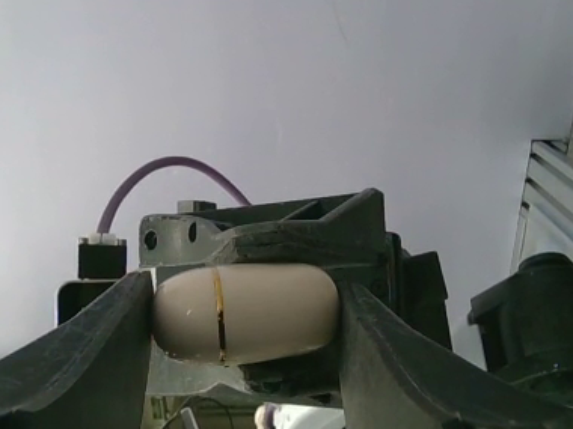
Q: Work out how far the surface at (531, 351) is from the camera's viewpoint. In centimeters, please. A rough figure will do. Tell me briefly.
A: About 36 centimetres.
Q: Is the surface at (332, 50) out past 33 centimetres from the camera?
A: Yep.
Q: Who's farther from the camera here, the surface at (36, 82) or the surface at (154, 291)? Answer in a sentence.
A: The surface at (36, 82) lies farther out.
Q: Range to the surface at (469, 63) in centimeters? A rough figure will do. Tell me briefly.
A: 63 centimetres, roughly.
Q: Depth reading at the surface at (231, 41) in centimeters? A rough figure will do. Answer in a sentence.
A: I'd say 61 centimetres.
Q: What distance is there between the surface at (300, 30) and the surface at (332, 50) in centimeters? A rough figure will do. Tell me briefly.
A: Around 4 centimetres.
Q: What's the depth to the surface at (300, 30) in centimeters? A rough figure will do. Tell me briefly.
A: 61 centimetres, roughly.
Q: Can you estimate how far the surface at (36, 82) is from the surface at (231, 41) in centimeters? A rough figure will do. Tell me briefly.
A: Somewhere around 21 centimetres.
